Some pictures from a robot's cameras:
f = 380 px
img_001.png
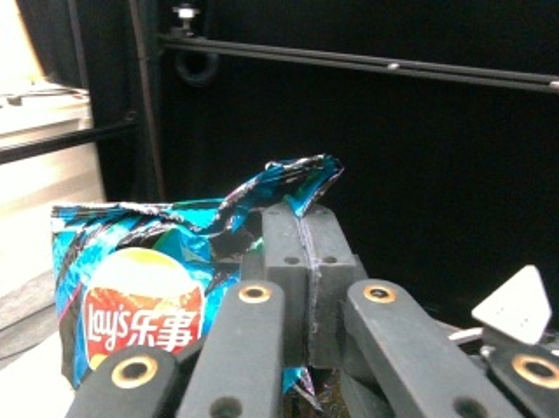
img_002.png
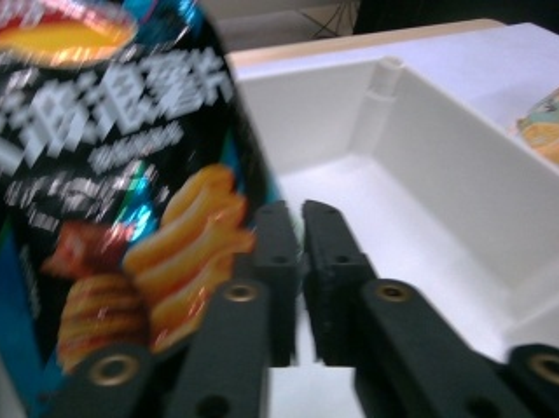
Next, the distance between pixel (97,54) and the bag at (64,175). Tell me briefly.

roughly 0.05 meters

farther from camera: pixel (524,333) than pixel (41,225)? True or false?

True

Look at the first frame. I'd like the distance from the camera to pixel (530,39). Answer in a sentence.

I'd say 1.07 meters.

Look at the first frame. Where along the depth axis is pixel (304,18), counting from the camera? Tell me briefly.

Roughly 1.27 meters.

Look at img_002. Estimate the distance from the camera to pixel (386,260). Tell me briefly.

Roughly 0.25 meters.

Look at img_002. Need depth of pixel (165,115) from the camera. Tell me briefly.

Maybe 0.14 meters.

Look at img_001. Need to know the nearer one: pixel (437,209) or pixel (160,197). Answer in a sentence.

Pixel (437,209) is in front.

